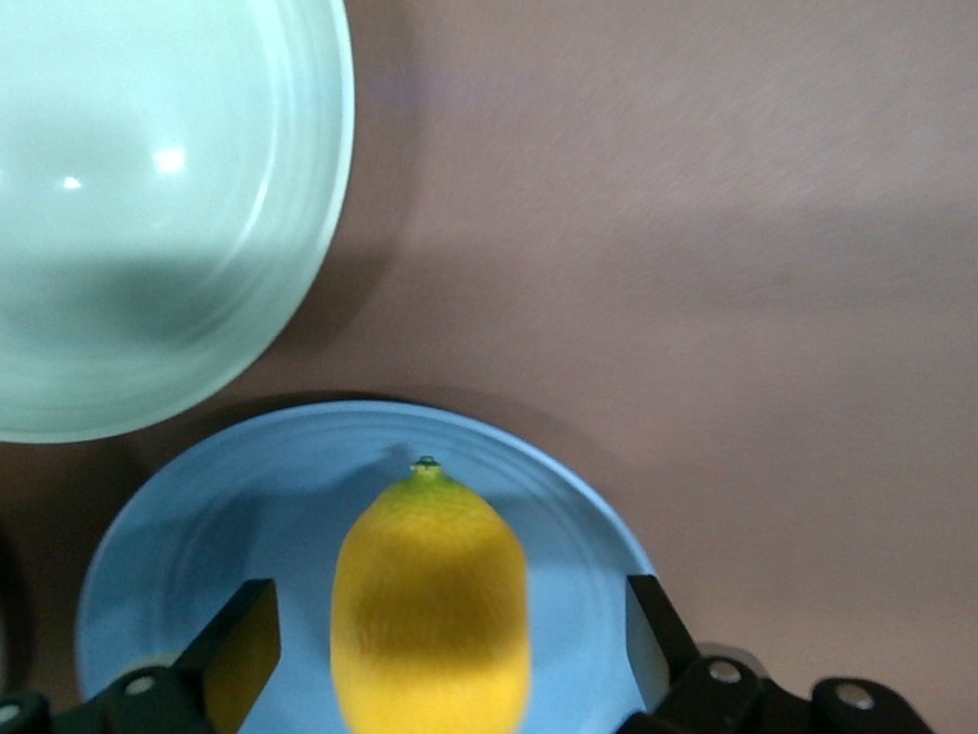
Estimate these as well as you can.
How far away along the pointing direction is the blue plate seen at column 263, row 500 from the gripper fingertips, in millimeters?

Around 38 millimeters to go.

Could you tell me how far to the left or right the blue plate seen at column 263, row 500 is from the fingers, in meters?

From here, 0.067 meters to the left.

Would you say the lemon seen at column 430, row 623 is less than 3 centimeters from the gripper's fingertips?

yes

